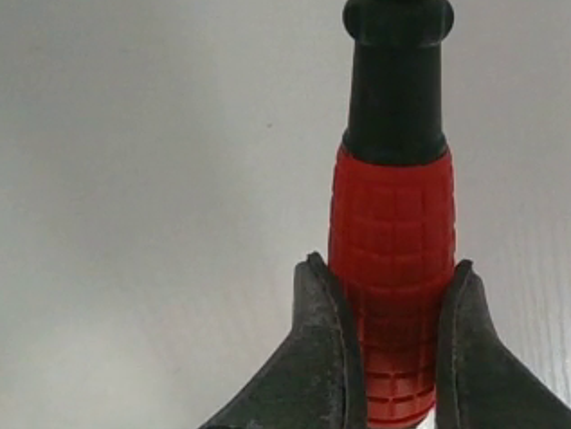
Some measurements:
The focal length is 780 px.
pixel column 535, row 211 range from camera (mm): 250
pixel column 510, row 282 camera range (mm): 264
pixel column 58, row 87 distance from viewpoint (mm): 252
